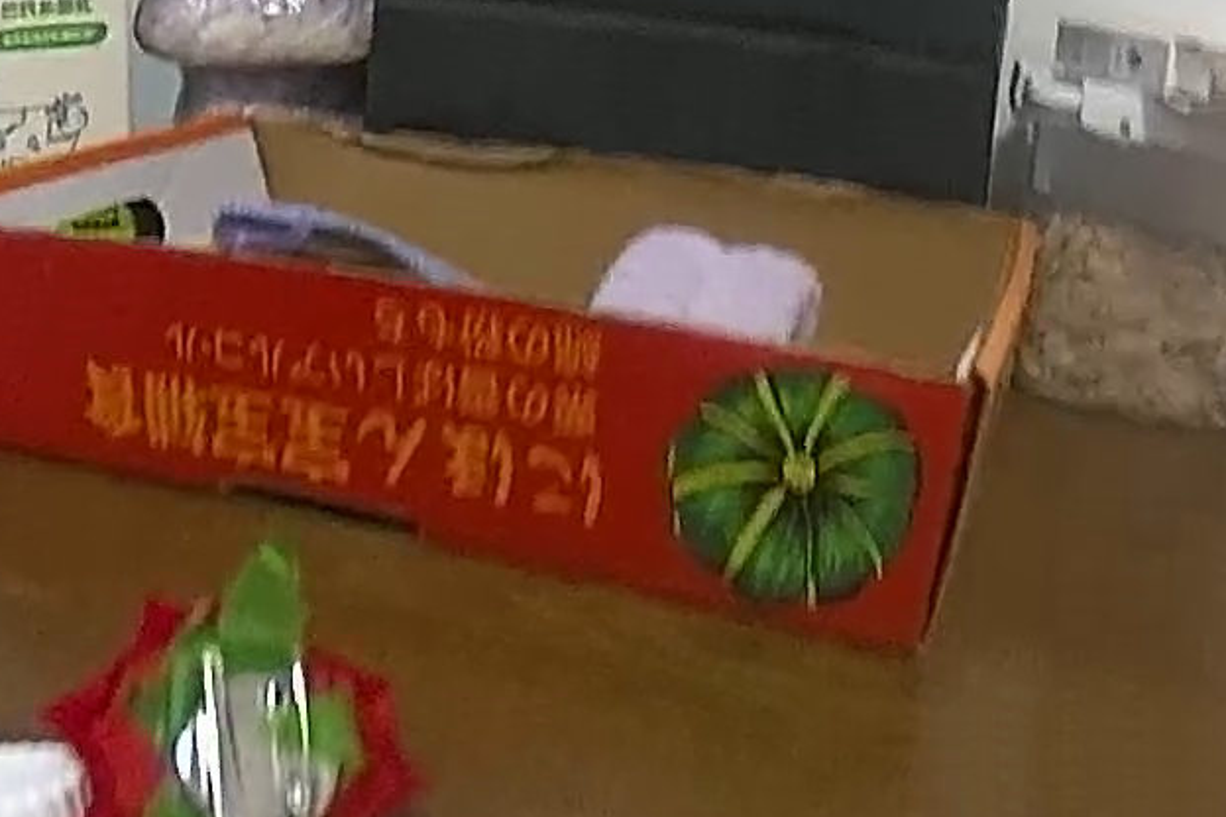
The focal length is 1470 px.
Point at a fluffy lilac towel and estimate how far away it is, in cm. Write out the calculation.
Position in the image: (668, 273)
Opposite edges: (611, 265), (819, 300)
Size in the image = sqrt((819 - 611)^2 + (300 - 265)^2) = 211 px
True size ≈ 5.7 cm
Distance = focal length * true size / size in the image = 1470 * 5.7 / 211 = 39.7 cm
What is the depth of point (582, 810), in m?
0.280
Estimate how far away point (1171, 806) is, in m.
0.289
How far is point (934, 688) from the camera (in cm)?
33.2
